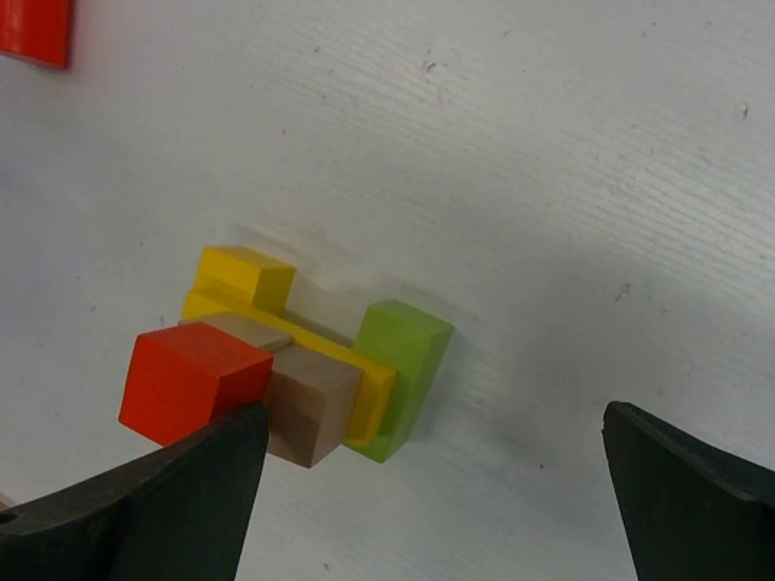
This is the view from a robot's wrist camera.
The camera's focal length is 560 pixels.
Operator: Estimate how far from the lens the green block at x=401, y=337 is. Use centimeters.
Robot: Its depth is about 18.1 cm.
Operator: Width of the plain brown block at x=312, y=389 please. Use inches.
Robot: Probably around 1.0 in.
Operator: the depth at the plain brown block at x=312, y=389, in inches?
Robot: Roughly 6.1 in from the viewpoint.
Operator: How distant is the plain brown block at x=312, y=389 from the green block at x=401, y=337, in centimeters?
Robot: 3.8 cm or so.
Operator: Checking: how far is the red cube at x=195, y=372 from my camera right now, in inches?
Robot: 5.4 in from the camera.
